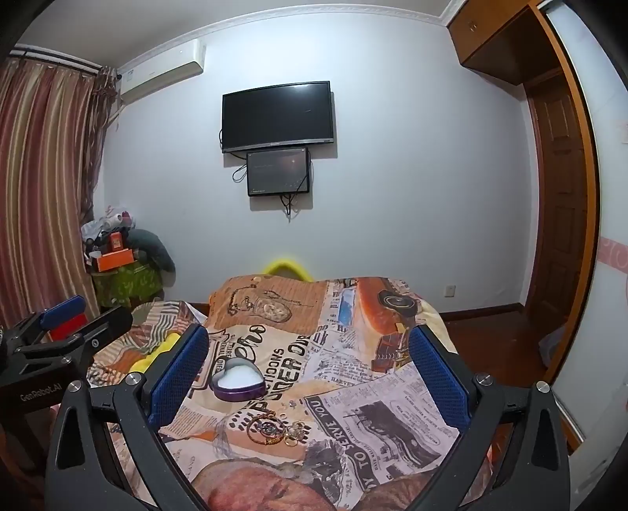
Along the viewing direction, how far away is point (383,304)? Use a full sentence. The distance between the lens and point (383,304) is 80.0 centimetres.
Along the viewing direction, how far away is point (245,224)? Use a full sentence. The distance between the lens and point (245,224) is 160.6 centimetres.
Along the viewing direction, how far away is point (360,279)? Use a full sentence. The distance between the lens and point (360,279) is 94.7 centimetres.
